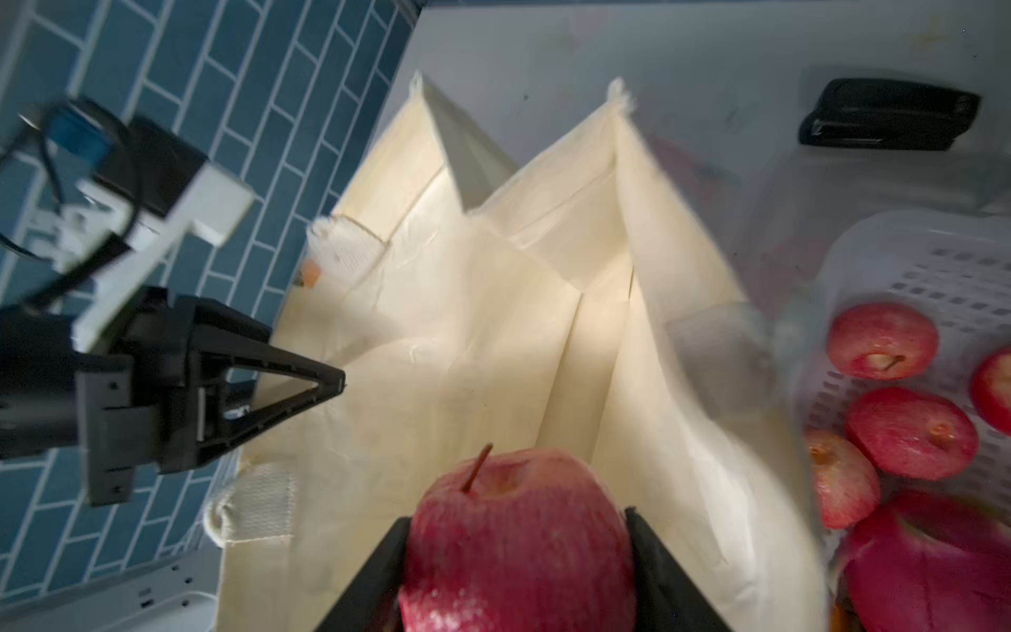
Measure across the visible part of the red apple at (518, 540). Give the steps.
Real size ≈ 5.0 cm
Edges: (408, 540), (630, 540)
Apparent size = 630 - 408 = 222 px
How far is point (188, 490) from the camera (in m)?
0.620
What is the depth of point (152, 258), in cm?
15.7
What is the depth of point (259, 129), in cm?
52.8
